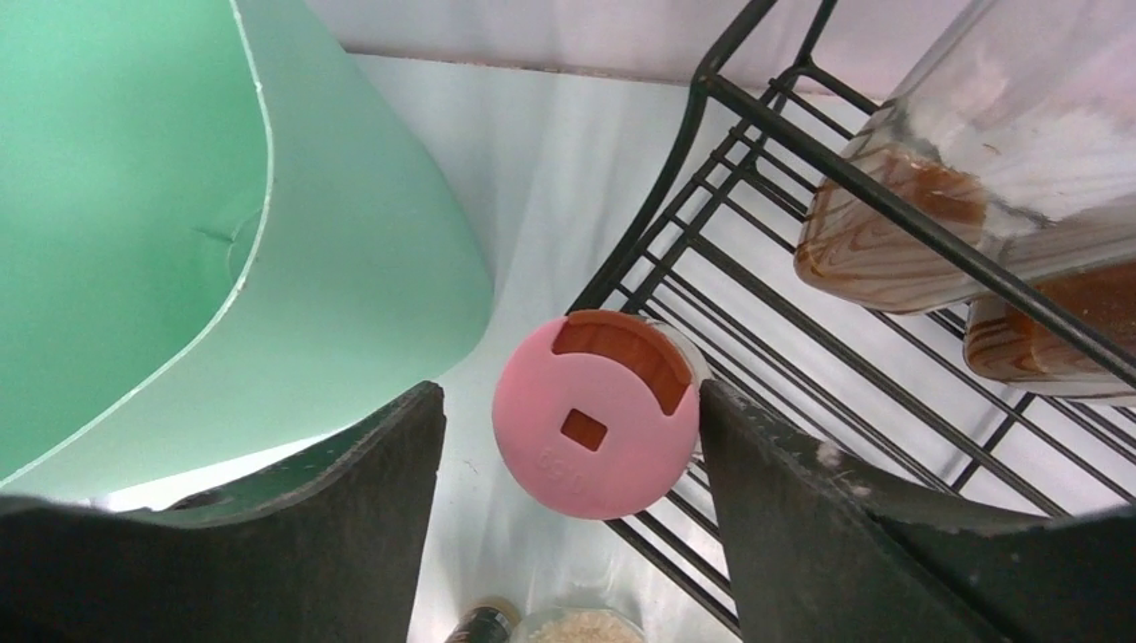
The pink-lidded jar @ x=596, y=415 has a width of 46 millimeters.
